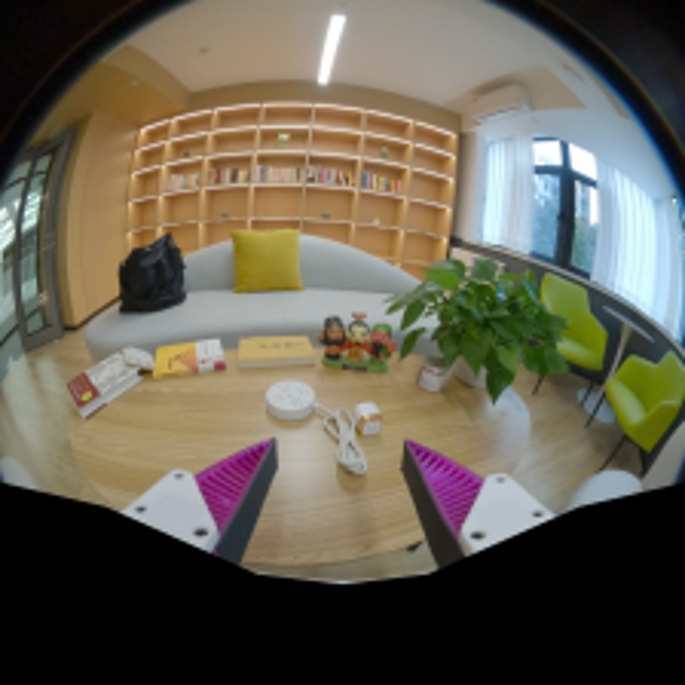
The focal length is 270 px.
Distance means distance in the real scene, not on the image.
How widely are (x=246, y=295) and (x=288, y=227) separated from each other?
5.297 feet

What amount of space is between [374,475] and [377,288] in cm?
134.6

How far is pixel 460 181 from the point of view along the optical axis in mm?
2578

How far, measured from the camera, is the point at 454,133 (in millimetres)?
2193

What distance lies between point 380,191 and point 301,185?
2.787 ft

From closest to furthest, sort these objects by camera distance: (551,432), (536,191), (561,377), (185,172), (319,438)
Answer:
(319,438) < (551,432) < (561,377) < (536,191) < (185,172)

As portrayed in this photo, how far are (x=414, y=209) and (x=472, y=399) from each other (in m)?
2.825

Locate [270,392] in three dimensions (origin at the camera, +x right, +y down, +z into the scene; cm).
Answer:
(-14.8, 10.5, 52.8)

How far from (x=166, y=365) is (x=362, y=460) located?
52.0cm

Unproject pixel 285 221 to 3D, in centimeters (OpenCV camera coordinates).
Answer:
(-60.6, -127.6, 260.7)

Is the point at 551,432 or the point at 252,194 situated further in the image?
the point at 252,194

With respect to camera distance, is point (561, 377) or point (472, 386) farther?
point (561, 377)

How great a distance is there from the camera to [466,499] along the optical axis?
0.083 meters

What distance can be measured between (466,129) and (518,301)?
3.099 metres

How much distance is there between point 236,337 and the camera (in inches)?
40.10

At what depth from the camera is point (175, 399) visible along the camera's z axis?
0.491m

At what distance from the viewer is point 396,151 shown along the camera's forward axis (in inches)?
96.28

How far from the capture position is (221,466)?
0.108 meters

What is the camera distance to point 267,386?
587mm

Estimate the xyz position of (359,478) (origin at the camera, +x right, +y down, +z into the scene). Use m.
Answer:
(0.026, 0.220, 0.390)

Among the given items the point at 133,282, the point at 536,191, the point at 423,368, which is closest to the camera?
the point at 423,368

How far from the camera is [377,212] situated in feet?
9.081

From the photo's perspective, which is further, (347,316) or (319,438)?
(347,316)
